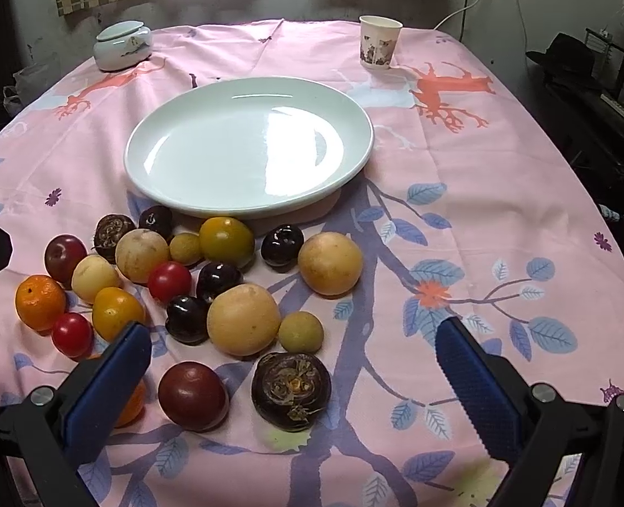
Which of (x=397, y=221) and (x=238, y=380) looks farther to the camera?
(x=397, y=221)

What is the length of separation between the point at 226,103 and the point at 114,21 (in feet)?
3.950

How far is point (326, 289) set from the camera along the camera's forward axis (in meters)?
0.229

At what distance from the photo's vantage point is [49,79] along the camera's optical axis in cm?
84.5

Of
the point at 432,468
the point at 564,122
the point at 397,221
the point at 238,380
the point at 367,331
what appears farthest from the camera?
the point at 564,122

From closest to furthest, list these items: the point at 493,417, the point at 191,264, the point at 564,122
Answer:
1. the point at 493,417
2. the point at 191,264
3. the point at 564,122

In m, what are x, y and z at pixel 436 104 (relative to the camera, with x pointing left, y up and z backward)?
(-0.174, 0.202, -0.416)

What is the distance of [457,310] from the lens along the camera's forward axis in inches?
8.93

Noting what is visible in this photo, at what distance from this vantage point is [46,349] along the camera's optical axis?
0.194 metres

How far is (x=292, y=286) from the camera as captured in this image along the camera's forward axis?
0.245 meters

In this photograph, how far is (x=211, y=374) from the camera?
0.568ft

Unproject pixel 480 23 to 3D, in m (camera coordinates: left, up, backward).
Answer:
(-0.652, 0.839, -0.949)

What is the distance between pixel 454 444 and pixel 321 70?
52.5cm

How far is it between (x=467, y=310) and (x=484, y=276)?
0.120 ft

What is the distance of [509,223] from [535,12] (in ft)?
4.178

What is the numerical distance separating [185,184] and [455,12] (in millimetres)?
1202

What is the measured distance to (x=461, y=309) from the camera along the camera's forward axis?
227 millimetres

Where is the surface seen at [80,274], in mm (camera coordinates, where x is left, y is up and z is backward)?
(164, -18, -204)

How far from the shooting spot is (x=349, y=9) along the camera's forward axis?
0.997 metres

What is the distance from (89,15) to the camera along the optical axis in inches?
37.53

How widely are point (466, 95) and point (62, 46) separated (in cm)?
166.3

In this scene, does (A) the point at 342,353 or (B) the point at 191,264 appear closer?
(A) the point at 342,353

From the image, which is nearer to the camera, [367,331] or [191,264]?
[367,331]
